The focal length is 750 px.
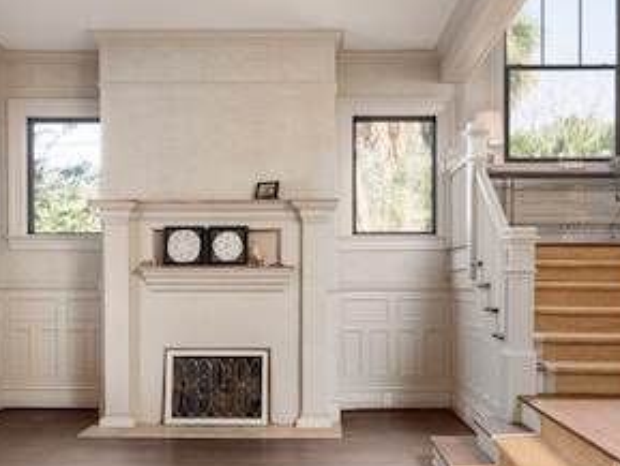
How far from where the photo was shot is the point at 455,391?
6.65 meters

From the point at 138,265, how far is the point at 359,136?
7.84ft

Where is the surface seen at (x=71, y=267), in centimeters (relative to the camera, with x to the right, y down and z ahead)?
(-221, 33, 697)

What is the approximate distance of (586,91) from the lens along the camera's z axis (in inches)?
280

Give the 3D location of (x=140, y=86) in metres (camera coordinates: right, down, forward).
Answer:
(-1.44, -1.23, 6.53)

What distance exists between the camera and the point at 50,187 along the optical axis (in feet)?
23.3

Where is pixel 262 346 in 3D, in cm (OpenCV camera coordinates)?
(-39, 94, 612)

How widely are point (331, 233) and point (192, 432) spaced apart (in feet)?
6.44

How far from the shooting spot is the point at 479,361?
18.4 feet

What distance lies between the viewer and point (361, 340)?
272 inches

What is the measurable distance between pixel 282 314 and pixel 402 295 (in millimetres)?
1339

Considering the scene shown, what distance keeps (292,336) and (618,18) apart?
13.8ft

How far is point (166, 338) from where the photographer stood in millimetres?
6107

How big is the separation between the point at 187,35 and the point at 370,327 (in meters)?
3.01

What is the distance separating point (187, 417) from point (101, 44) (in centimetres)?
323

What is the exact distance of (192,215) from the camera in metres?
6.18

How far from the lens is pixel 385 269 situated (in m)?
6.96

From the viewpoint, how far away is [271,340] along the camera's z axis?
20.1ft
